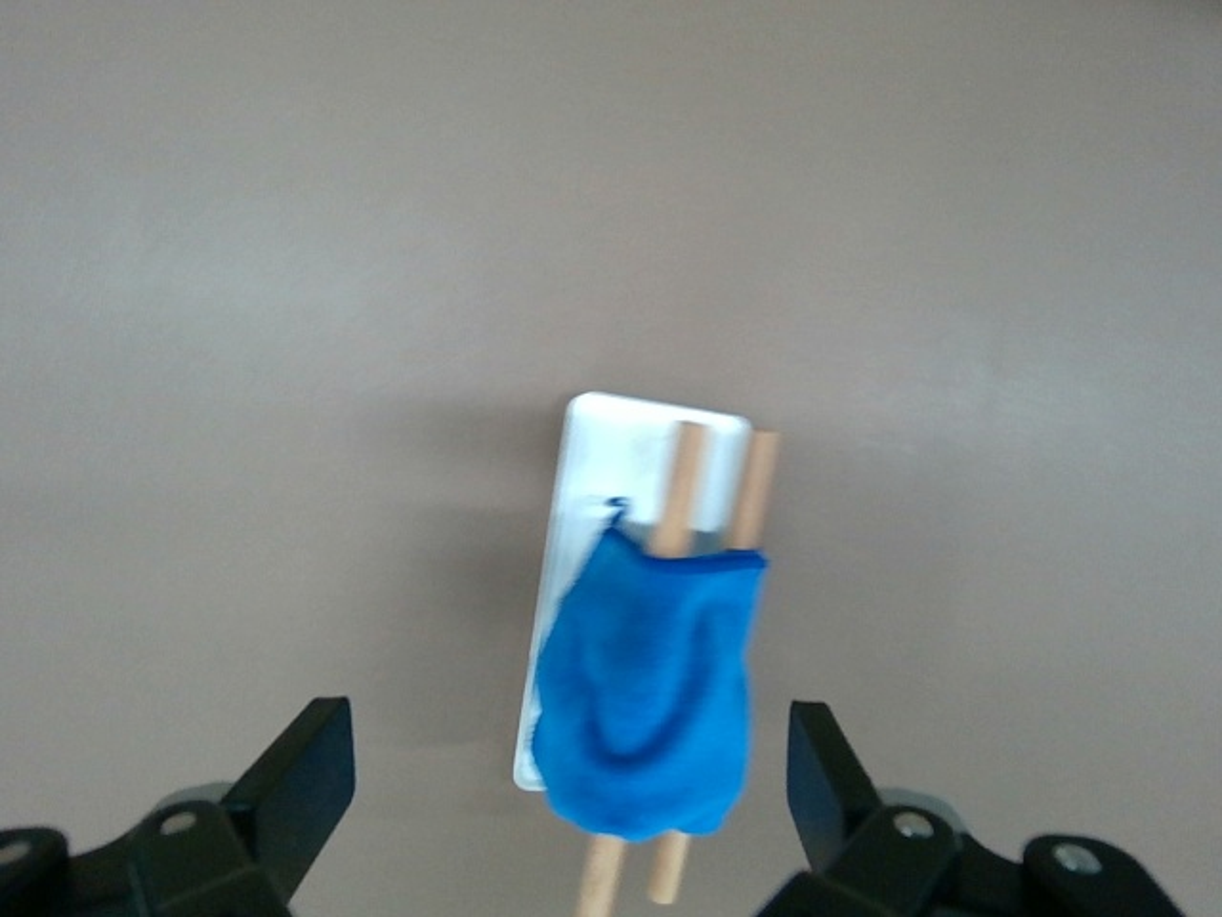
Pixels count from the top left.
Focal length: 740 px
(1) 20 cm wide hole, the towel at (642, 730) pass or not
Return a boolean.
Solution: True
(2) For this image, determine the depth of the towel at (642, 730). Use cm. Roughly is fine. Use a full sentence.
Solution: The towel at (642, 730) sits 31 cm from the camera.
